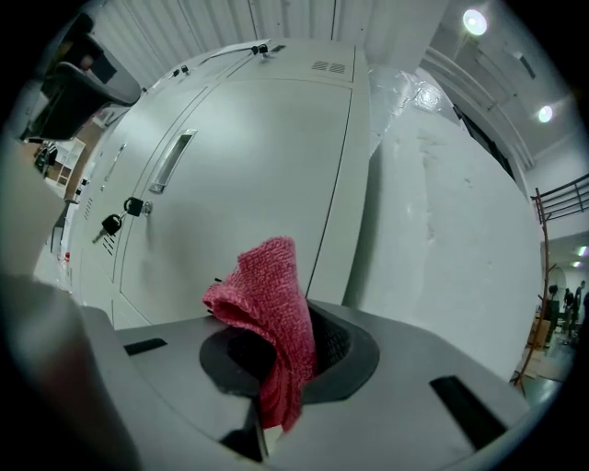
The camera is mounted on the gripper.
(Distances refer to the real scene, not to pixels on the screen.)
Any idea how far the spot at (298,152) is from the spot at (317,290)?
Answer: 13.7 cm
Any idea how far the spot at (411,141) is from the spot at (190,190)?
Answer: 24.2 cm
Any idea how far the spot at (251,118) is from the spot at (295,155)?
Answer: 9.2 cm
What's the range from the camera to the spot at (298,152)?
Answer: 13.5 cm
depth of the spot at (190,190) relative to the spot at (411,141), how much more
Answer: 3.7 cm
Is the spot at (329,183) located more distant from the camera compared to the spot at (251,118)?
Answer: nope
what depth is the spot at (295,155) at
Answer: 13.4 cm
